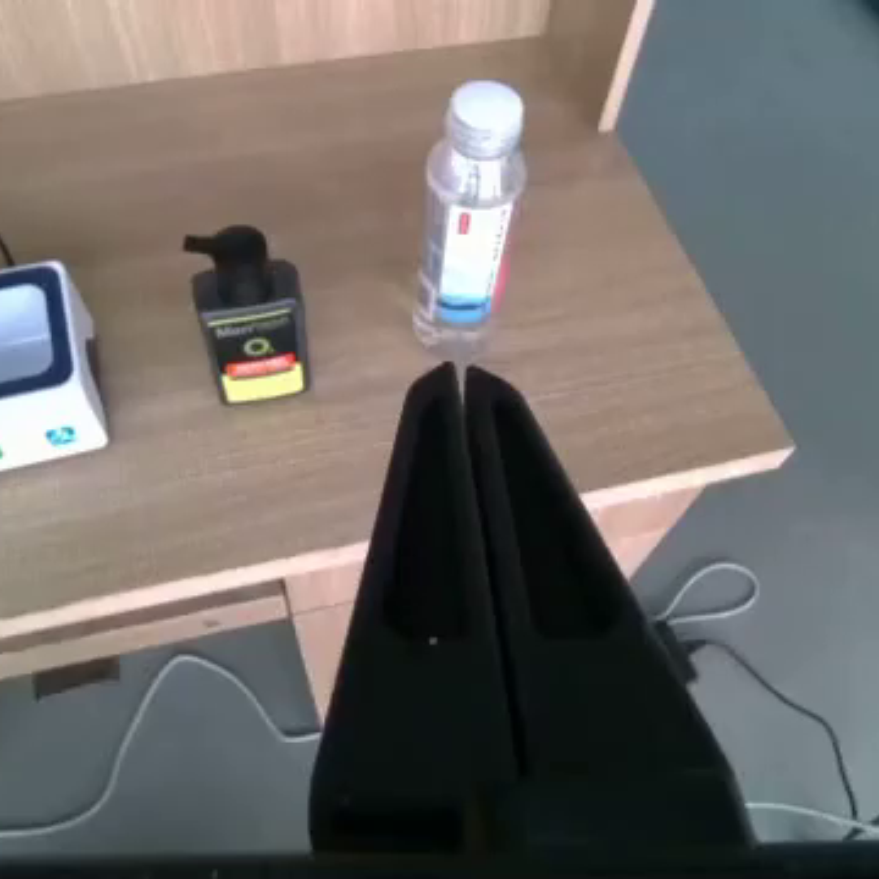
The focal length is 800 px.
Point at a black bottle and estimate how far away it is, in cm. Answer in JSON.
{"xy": [250, 303], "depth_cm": 46.9}
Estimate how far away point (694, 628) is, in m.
1.25
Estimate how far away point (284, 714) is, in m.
1.14
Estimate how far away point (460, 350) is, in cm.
57.9
